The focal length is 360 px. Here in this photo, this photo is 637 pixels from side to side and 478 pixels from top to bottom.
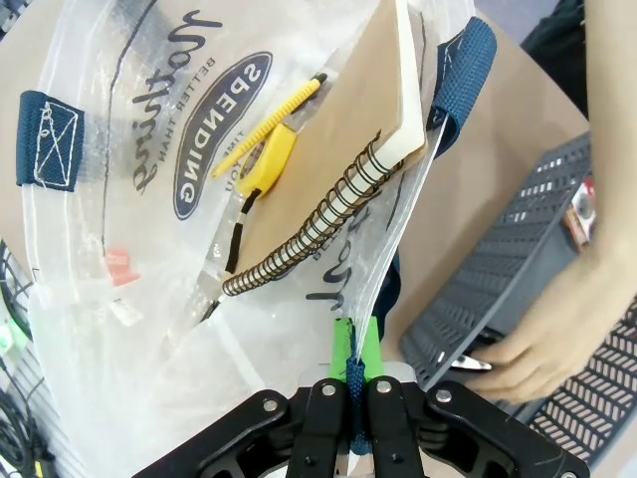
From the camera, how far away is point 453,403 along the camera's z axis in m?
0.09

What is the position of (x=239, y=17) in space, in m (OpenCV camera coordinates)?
(-0.082, -0.235, 0.310)

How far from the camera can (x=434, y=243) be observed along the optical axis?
0.35m

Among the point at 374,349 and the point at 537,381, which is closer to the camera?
the point at 374,349

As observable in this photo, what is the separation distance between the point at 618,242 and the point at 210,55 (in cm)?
38.5

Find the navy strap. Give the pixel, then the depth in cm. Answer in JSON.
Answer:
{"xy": [468, 60], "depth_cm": 10.6}

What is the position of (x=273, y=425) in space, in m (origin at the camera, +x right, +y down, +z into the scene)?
(-0.012, 0.047, 0.087)

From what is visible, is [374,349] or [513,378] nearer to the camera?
[374,349]

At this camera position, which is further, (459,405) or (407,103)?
(407,103)

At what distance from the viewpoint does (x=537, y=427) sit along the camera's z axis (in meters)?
0.37

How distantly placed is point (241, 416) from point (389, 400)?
0.04 metres

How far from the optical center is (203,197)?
1.090 feet

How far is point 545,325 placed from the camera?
8.72 inches

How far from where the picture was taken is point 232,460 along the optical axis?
77mm

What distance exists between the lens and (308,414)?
0.09m

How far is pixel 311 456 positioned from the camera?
0.07 meters

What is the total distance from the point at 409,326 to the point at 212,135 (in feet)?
0.90

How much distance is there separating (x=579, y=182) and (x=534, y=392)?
0.18 meters
